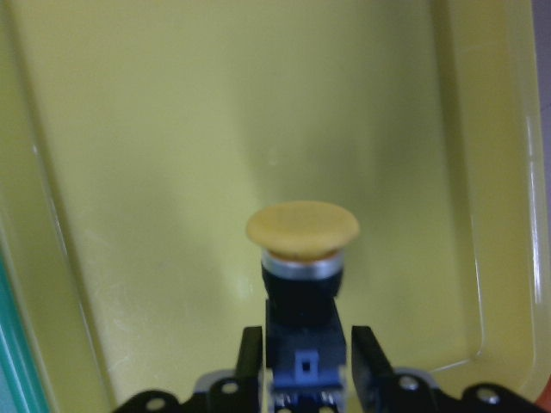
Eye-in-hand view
Question: As viewed from the wrist camera, by how much is the yellow-capped button above or below the gripper's line? A rough figure will do. Don't use digits.
Answer: Up: fifty millimetres.

Question: i need the depth for the yellow-capped button
A rough figure will do. Don't use digits.
Answer: One hundred forty-six millimetres.

Question: Work out how far left or right the yellow-capped button is from the claw. A rough figure will do. Don't use digits.
Answer: Left: four millimetres.

